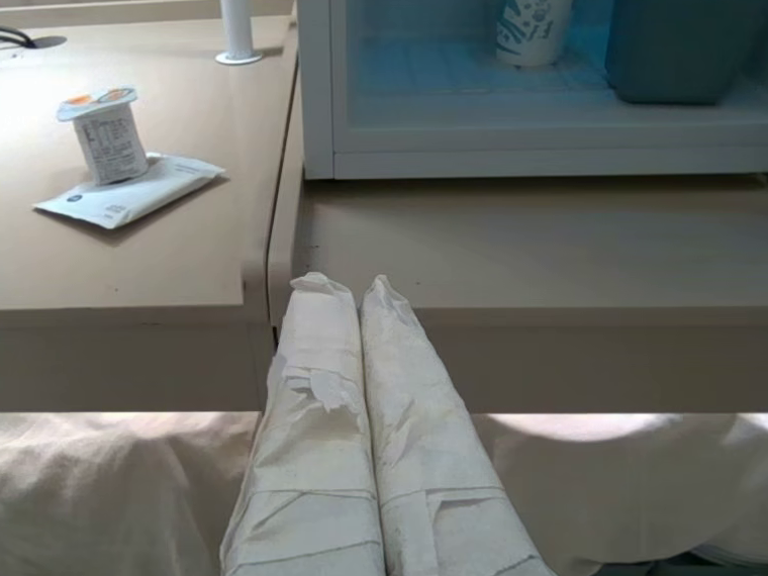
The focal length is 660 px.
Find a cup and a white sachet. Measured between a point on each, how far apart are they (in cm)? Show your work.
Cup: pixel (532, 25), depth ~ 51.6 cm
White sachet: pixel (109, 205), depth ~ 49.0 cm
Gap across the image ~ 35.7 cm
Depth gap = 51.6 - 49.0 = 2.6 cm
Distance = sqrt(gap across the image**2 + depth gap**2) = sqrt(35.7**2 + 2.6**2) = 35.8 cm
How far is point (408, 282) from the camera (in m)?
0.413
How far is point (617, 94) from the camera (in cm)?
47.9
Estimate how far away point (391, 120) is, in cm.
47.4
